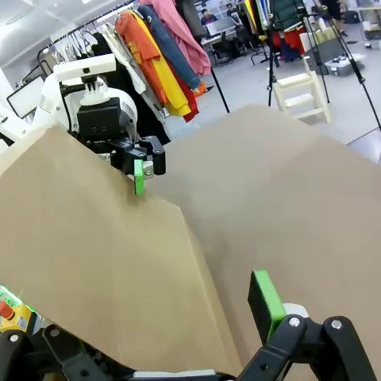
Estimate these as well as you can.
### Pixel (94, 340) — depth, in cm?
10.5 cm

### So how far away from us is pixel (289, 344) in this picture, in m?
0.082 m

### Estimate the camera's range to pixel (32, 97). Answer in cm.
106.5 cm

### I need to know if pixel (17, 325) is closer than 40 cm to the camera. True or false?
False

